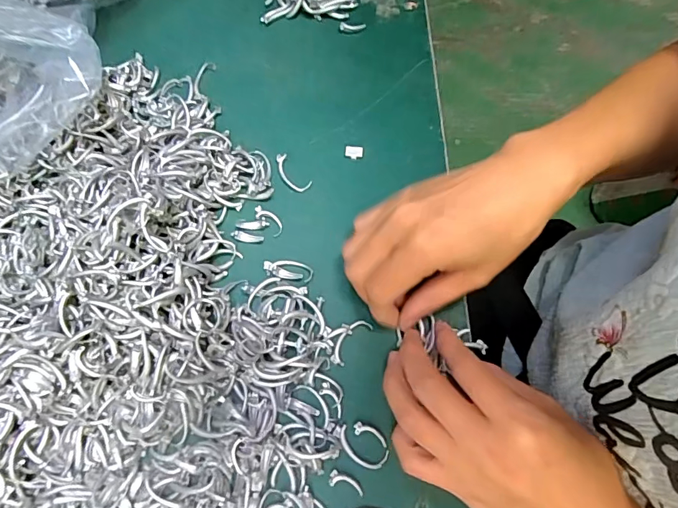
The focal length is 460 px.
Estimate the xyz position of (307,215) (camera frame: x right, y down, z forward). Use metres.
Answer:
(-0.021, -0.026, 0.307)

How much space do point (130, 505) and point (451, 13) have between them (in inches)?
60.05

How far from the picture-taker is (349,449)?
25.6 centimetres

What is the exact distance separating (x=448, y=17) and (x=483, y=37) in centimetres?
13.1

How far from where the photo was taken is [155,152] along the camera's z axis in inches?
12.07

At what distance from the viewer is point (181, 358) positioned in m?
0.252

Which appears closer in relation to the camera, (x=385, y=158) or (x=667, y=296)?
(x=667, y=296)

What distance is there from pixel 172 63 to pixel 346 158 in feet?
0.521

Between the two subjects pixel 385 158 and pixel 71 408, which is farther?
pixel 385 158

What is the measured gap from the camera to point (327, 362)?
27.2 centimetres

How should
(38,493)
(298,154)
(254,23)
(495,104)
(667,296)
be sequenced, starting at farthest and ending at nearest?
1. (495,104)
2. (254,23)
3. (298,154)
4. (38,493)
5. (667,296)

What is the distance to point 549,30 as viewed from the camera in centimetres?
137.4

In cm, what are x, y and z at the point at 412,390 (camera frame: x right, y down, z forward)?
(3.8, 7.0, 23.4)

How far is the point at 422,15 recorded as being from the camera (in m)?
0.369

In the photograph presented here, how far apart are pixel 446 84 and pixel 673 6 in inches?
30.10

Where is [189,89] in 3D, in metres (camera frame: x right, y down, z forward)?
(-0.112, -0.123, 0.341)

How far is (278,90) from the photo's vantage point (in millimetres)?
345

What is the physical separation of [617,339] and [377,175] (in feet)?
0.574

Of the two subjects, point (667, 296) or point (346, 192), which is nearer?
point (667, 296)

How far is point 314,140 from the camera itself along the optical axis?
32.8 cm

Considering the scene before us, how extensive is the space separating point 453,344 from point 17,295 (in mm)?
255

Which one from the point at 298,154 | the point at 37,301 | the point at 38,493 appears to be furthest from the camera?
the point at 298,154

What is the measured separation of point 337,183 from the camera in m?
0.317
